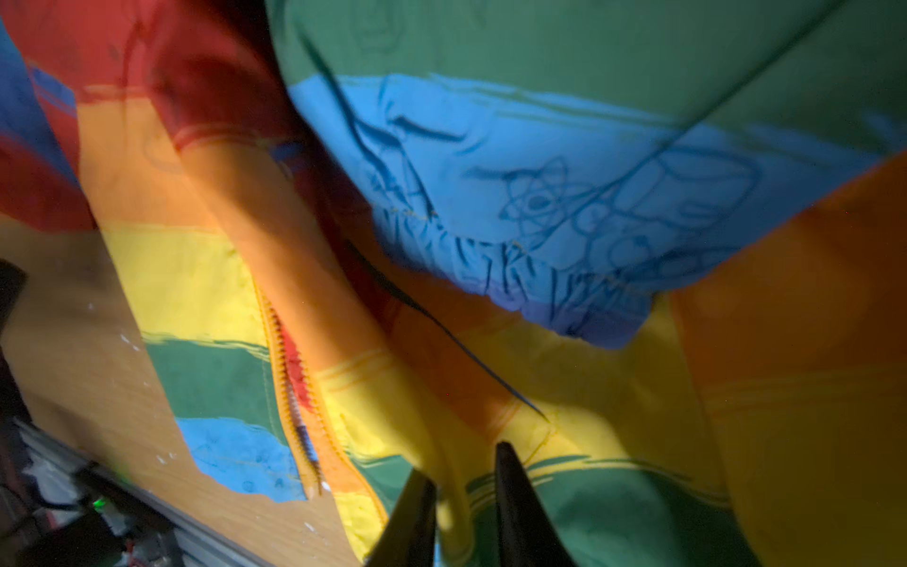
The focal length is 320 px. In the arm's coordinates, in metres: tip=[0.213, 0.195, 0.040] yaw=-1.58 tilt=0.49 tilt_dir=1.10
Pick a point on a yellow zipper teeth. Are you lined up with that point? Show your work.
Yellow zipper teeth: at (310, 477)
Going straight down, the gripper lands at: (491, 402)
Error right in the image ≈ -0.109 m
Error up in the image ≈ -0.079 m
Image right, in the arm's axes = (cos(yaw), sin(yaw)) = (cos(-1.58), sin(-1.58)) = (-0.009, -1.000)
Image up, in the arm's axes = (-sin(yaw), cos(yaw)) = (1.000, -0.009)
Move = error right × image right + error up × image up = -0.109 × (-0.009, -1.000) + (-0.079) × (1.000, -0.009) = (-0.078, 0.110) m
Goal = tip + move = (0.213, 0.195) + (-0.078, 0.110) = (0.135, 0.305) m
Distance to move = √((-0.078)² + 0.110²) = 0.135 m
Lined up (within 0.02 m)? 0.135 ≥ 0.02, so no
